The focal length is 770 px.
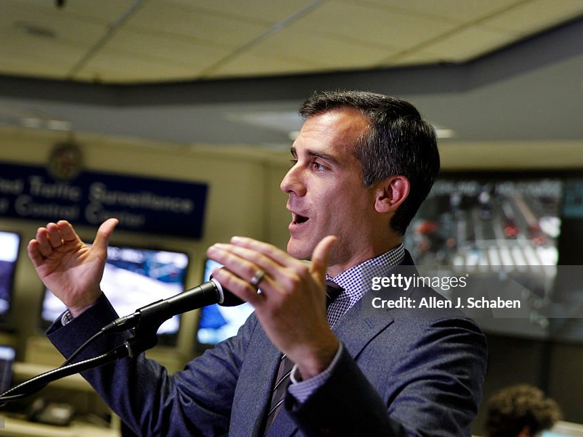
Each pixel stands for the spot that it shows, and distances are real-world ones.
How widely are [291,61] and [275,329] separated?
10.7 feet

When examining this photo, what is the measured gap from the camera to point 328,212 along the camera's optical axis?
4.22 feet

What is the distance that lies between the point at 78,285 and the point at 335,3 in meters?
1.98

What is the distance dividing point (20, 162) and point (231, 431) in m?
5.55

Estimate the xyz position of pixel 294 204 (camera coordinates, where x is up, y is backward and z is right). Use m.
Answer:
(0.02, -1.31, 0.01)

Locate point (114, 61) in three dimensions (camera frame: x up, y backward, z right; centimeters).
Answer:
(87, -428, -99)

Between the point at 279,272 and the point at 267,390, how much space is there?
1.63ft

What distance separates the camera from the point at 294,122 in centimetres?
487

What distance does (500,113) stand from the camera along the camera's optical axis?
4.02 meters

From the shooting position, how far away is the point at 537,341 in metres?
5.78

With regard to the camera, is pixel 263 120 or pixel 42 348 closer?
pixel 263 120

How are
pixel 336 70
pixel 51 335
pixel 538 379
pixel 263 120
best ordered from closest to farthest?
pixel 51 335
pixel 336 70
pixel 263 120
pixel 538 379

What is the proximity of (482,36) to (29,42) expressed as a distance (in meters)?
2.33

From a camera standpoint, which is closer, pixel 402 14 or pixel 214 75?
pixel 402 14

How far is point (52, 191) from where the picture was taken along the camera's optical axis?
6311mm

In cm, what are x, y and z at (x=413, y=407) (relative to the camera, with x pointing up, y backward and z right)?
(-24, -98, 16)

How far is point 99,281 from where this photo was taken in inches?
51.5

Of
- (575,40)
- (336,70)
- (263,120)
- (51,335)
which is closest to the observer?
(51,335)

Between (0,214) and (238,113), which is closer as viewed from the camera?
(238,113)

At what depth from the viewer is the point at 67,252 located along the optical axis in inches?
50.8

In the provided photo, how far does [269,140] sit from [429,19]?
8.56 ft

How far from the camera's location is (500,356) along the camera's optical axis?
5.98 metres

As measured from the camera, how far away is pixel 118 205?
251 inches
